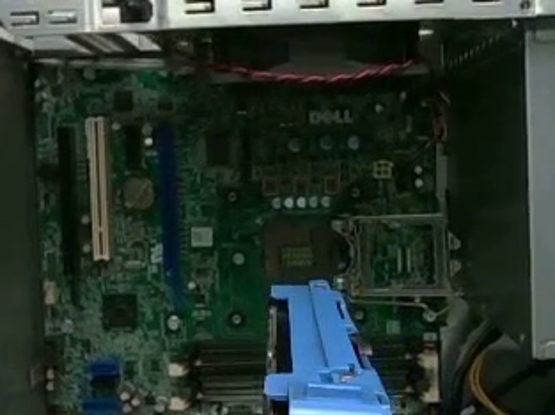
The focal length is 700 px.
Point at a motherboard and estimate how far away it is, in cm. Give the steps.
Location: (195, 194)
Opposite edges: (43, 259), (449, 243)
Apparent size = sqrt((449 - 43)^2 + (259 - 243)^2) = 406 px
Physical size: about 24.5 cm
Depth = focal length * physical size / apparent size = 700 * 24.5 / 406 = 42.2 cm
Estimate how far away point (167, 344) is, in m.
0.431
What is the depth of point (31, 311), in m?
0.417
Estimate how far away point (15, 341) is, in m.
0.388
